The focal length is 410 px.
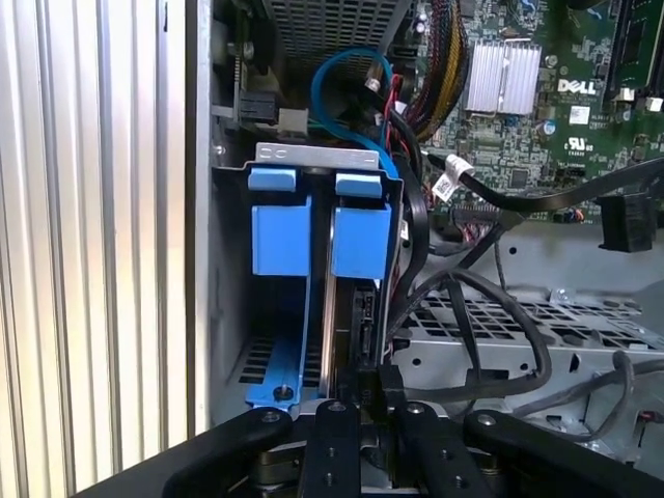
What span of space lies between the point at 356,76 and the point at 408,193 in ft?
0.238

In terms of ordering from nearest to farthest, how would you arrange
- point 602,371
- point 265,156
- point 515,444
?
point 515,444
point 265,156
point 602,371

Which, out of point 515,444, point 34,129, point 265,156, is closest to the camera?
point 515,444

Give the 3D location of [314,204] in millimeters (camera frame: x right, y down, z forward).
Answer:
(-7, -19, 160)

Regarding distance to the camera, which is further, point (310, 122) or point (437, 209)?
point (437, 209)

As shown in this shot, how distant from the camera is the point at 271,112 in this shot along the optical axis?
0.521ft

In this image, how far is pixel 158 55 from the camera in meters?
0.284

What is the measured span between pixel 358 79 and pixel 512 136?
0.129 m

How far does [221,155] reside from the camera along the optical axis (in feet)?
0.486

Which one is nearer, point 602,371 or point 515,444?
point 515,444

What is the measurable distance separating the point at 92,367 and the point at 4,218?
129 millimetres

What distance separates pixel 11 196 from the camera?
292 millimetres

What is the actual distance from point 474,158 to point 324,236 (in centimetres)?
16.6

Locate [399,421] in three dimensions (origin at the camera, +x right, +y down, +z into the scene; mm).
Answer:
(19, 47, 113)

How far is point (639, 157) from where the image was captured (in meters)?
0.282

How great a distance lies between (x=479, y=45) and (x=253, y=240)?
0.212 metres

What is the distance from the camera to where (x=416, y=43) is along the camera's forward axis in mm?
263

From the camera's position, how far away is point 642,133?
0.281 meters

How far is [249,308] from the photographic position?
249 millimetres

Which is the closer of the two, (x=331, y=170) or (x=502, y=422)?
(x=502, y=422)

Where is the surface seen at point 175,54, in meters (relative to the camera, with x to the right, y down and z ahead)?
(-0.110, -0.140, 0.285)

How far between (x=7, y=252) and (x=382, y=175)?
11.85 inches

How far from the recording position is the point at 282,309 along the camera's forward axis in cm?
30.6
